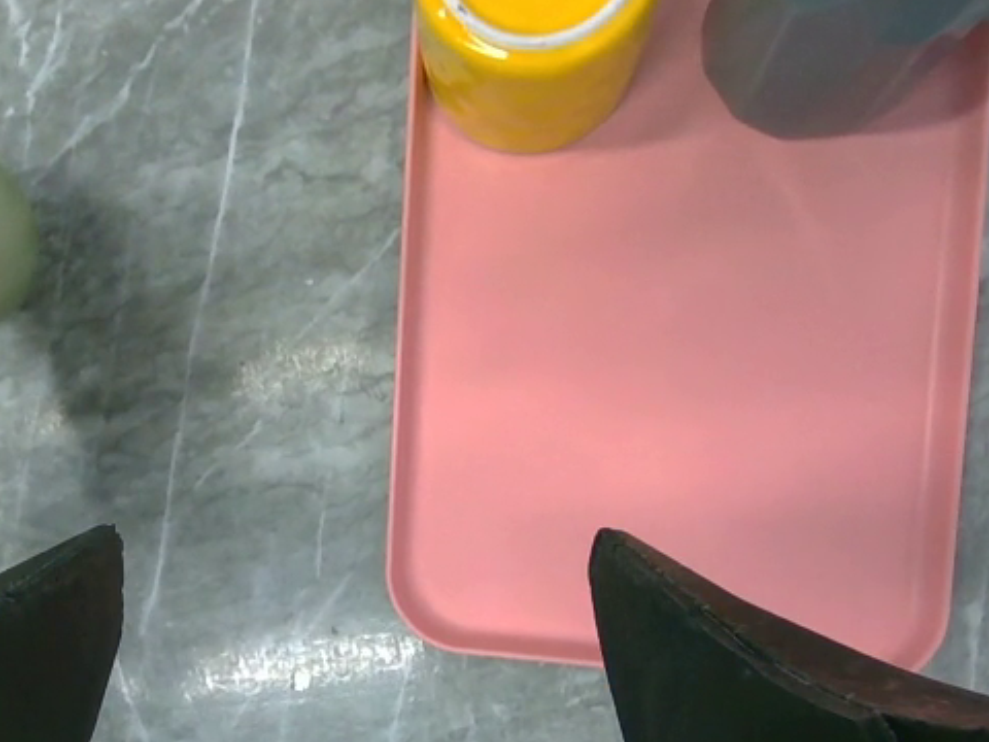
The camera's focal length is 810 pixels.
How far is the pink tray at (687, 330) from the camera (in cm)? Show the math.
True span: about 22.3 cm
Edges: (402, 290), (971, 337)
Span in the image = sqrt((971 - 402)^2 + (337 - 290)^2) = 571 px
Distance from the camera = focal length * true span / span in the image = 810 * 22.3 / 571 = 31.6 cm
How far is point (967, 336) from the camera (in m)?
0.30
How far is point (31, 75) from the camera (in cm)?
38.7
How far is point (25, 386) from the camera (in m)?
0.40
